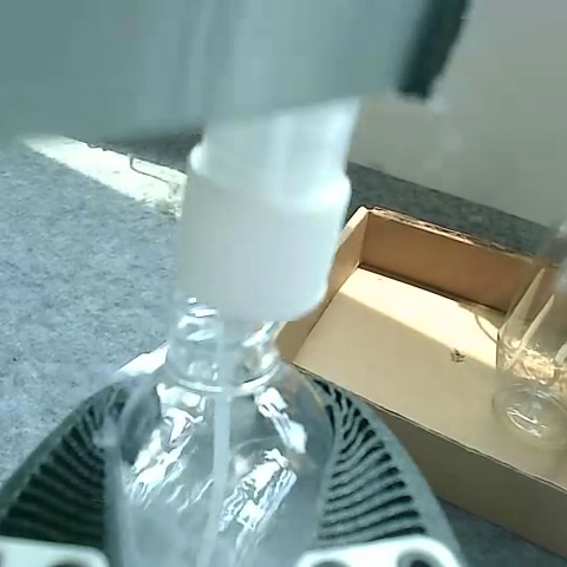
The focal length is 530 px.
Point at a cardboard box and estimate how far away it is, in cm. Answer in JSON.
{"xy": [405, 324], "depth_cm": 31.3}
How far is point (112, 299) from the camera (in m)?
0.31
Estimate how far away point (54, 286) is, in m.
0.32
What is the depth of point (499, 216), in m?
0.42
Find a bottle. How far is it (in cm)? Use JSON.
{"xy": [555, 330], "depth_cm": 28.7}
